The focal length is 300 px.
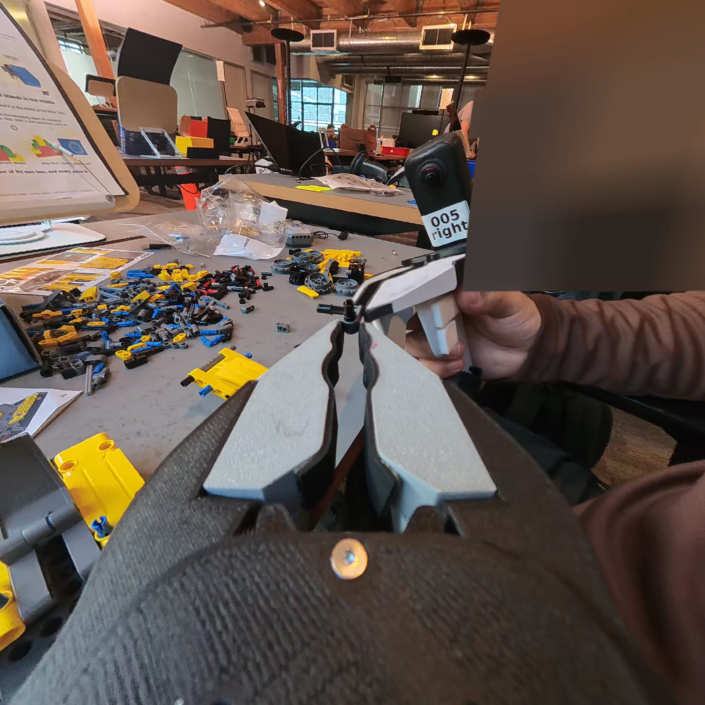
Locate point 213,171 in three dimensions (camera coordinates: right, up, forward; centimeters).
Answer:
(-95.5, 124.3, 203.3)

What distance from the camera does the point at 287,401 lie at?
8.7 cm

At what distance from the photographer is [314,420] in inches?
3.19

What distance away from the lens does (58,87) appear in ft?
1.57

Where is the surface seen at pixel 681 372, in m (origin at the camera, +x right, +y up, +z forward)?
(0.293, -0.018, 0.263)

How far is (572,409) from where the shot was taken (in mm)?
685

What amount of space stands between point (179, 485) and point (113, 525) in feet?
0.34

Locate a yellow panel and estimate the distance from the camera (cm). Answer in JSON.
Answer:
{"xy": [95, 477], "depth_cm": 14.6}

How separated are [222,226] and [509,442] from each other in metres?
0.64

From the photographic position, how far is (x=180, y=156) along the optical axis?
1.82 meters

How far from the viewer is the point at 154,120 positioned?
1.69 m

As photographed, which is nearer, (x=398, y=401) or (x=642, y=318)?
(x=398, y=401)

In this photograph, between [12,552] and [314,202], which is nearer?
[12,552]

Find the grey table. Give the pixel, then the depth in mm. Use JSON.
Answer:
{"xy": [152, 412], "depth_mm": 225}

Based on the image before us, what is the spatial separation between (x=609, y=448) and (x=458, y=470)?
1458 millimetres

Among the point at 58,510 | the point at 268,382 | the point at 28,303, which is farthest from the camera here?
the point at 28,303

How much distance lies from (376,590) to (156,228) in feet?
1.94

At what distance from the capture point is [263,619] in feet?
0.14

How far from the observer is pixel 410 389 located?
0.301 feet
